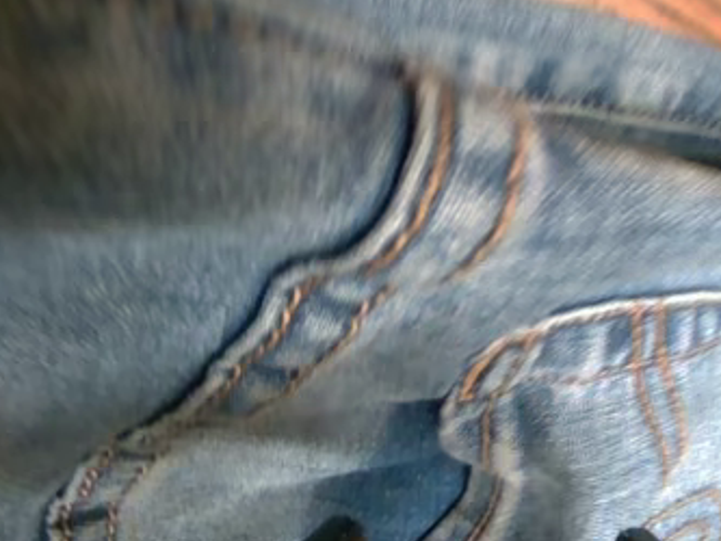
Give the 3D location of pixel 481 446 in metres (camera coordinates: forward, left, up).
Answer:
(0.156, -0.028, -0.040)

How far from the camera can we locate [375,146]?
13.3cm

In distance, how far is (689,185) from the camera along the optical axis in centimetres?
15.1

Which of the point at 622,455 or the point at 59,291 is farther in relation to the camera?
the point at 622,455

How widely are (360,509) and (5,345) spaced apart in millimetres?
74

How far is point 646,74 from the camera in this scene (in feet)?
0.478

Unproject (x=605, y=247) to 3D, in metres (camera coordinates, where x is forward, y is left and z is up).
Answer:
(0.151, -0.055, 0.005)

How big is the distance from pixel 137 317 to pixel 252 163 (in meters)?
0.034

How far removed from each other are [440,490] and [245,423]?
47 mm

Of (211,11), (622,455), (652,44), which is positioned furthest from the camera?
(622,455)

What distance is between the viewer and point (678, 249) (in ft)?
0.516

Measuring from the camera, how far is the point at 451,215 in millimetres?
139

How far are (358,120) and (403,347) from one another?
0.046 m

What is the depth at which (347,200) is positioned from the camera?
13.4 centimetres

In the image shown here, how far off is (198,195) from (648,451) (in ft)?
0.405

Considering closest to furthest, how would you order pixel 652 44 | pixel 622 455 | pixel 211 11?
pixel 211 11 < pixel 652 44 < pixel 622 455

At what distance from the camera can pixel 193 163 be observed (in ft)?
0.421

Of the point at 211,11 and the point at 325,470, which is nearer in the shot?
the point at 211,11

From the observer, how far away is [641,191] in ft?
0.485

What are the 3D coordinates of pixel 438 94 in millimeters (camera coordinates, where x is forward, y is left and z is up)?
(134, -15, 33)

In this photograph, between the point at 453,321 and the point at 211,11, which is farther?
the point at 453,321

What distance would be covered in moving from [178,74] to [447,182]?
5.0 cm

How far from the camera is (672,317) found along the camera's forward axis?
0.533ft
